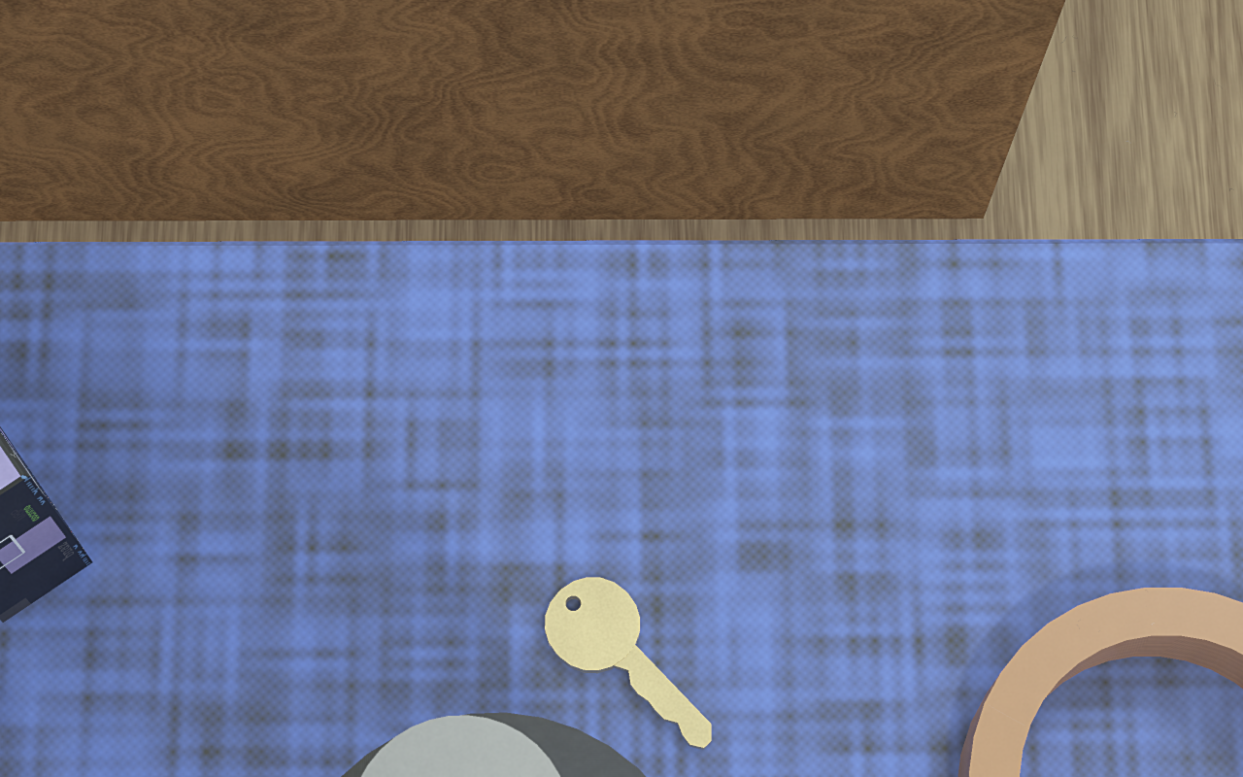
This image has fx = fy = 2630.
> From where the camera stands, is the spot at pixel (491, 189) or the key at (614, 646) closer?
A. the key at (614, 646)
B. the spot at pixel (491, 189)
A.
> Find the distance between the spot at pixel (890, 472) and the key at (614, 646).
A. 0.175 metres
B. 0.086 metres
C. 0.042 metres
B.
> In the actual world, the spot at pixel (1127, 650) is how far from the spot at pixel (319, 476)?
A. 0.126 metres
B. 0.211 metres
B.
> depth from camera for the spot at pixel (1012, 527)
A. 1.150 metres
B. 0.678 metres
B.
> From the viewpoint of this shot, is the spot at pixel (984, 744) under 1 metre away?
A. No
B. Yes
B.
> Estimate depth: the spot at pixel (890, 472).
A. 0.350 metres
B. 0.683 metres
B.
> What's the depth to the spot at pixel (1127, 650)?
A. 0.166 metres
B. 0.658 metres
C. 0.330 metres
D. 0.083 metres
B.
